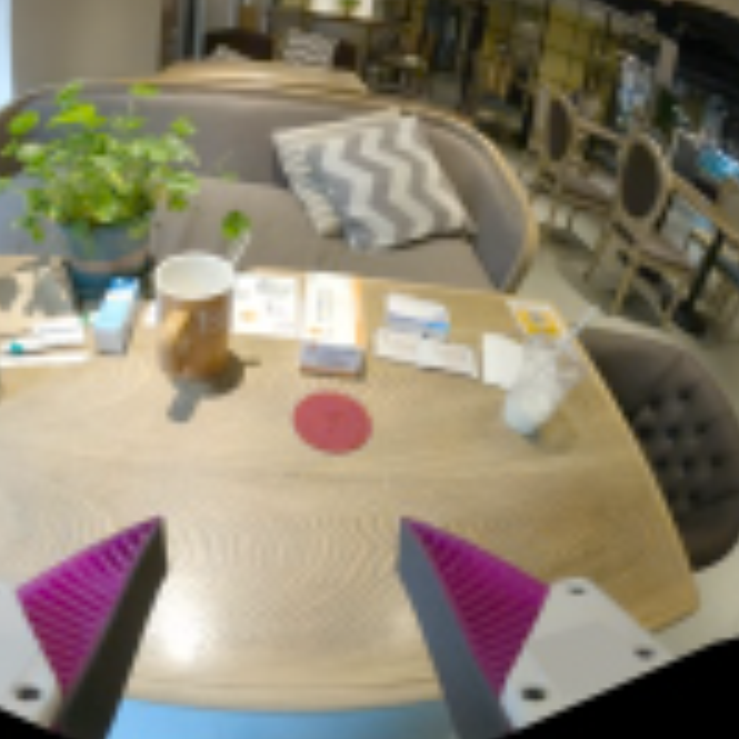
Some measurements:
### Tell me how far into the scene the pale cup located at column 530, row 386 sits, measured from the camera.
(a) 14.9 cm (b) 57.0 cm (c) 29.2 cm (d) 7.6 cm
(b) 57.0 cm

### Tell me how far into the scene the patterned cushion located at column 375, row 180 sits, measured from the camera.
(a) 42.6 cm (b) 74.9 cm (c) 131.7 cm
(c) 131.7 cm

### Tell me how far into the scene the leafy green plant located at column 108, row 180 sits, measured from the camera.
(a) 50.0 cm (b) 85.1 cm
(a) 50.0 cm

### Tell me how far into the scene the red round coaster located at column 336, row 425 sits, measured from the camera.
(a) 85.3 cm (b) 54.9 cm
(b) 54.9 cm

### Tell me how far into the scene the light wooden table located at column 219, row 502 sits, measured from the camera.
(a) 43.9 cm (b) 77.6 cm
(a) 43.9 cm

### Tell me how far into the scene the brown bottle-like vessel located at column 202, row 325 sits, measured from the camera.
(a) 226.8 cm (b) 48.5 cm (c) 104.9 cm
(b) 48.5 cm

